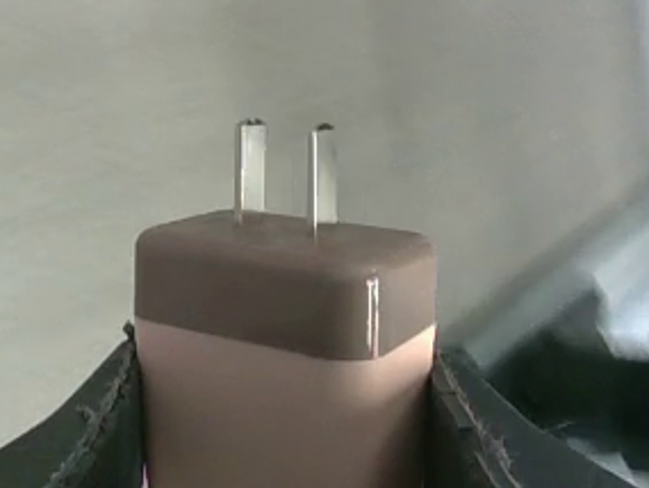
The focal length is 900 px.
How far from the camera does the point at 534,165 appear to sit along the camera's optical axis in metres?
0.532

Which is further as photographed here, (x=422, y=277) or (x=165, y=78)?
(x=165, y=78)

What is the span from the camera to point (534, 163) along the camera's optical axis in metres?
0.532

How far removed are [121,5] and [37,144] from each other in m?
0.056

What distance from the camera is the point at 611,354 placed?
19.46 inches

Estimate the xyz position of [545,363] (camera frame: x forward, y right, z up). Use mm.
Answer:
(507, 125, -68)

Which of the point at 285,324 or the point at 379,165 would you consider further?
the point at 379,165

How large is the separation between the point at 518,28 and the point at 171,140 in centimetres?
26.9

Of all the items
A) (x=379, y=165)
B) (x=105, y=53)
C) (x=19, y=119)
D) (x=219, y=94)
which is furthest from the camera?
(x=379, y=165)

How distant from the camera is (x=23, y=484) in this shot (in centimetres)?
8.8

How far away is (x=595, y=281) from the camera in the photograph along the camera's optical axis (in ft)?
1.995

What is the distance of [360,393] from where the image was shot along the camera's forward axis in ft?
0.381

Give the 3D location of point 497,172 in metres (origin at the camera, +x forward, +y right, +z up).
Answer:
(0.497, 0.096, 0.040)

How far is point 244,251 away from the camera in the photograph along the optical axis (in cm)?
12.0

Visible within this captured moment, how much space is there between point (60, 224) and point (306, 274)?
0.179m

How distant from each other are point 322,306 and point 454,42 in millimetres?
363

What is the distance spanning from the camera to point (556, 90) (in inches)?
21.76

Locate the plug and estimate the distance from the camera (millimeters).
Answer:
(288,411), 119 millimeters
